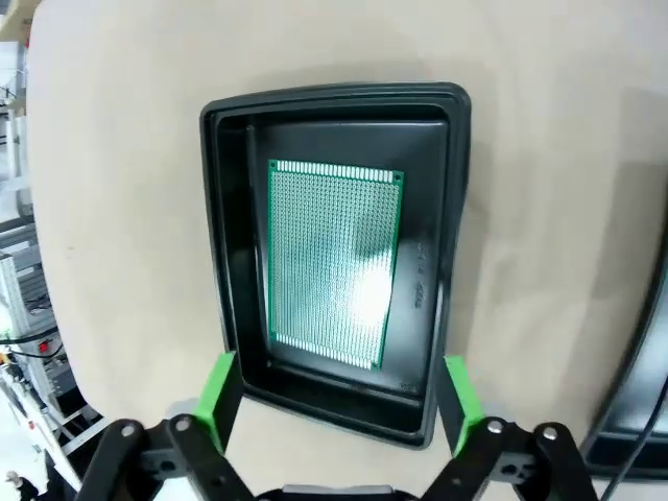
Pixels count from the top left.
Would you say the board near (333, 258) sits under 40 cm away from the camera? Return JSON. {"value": true}
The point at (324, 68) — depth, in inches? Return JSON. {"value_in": 7.2}
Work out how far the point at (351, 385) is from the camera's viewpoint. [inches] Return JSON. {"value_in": 9.2}
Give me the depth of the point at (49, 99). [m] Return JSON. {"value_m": 0.305}
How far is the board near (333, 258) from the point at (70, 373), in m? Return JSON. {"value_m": 1.630}
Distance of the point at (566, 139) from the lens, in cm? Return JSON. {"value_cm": 14.4}
